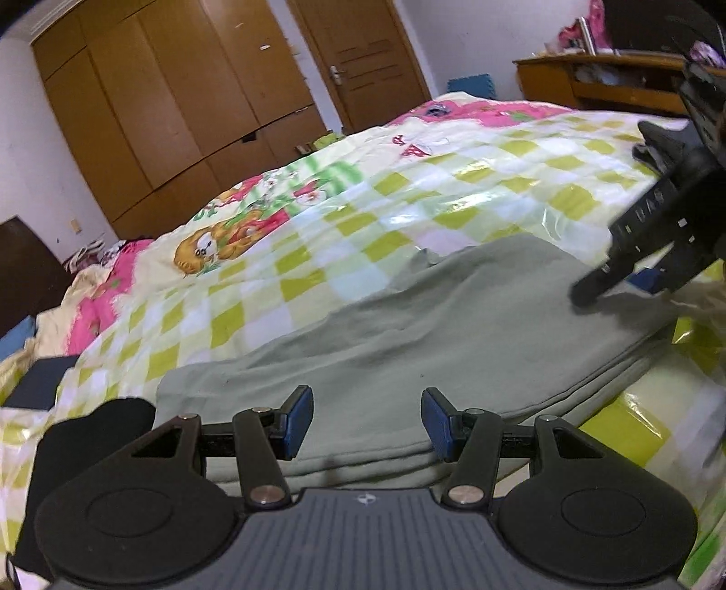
Estimate how far from the lens the spot at pixel [420, 317] is.
1. 65 mm
2. 274 mm
3. 133 mm
2. 274 mm
Estimate how far from the lens the spot at pixel [331, 224] is.
1. 273 mm
2. 1056 mm
3. 537 mm
3. 537 mm
For this image, determine the depth of the spot at pixel [380, 426].
1. 198 mm
2. 380 mm
1. 198 mm
Depth of the spot at pixel [361, 135] from the viewer?
1. 4055 mm
2. 1054 mm
3. 2067 mm
4. 7953 mm
2. 1054 mm
